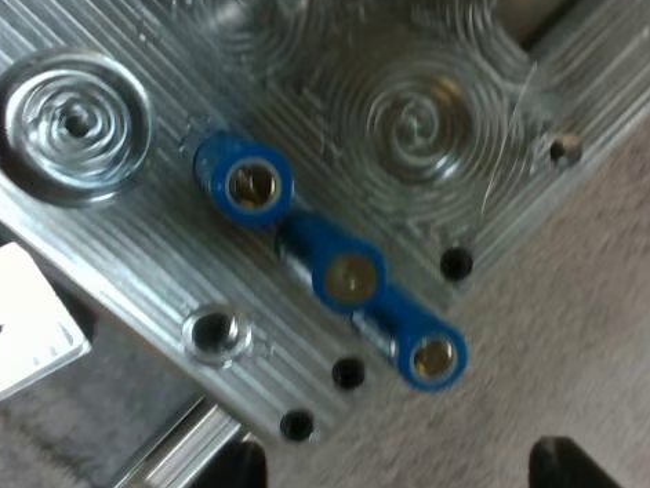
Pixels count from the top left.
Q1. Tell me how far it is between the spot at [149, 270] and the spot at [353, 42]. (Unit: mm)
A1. About 82 mm

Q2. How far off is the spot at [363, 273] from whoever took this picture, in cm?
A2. About 19.2 cm

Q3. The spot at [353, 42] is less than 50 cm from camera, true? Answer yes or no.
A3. Yes

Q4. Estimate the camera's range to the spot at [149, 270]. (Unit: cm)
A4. About 22.8 cm

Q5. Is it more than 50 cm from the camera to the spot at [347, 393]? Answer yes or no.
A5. No

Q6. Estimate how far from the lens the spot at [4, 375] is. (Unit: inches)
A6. About 9.9 in

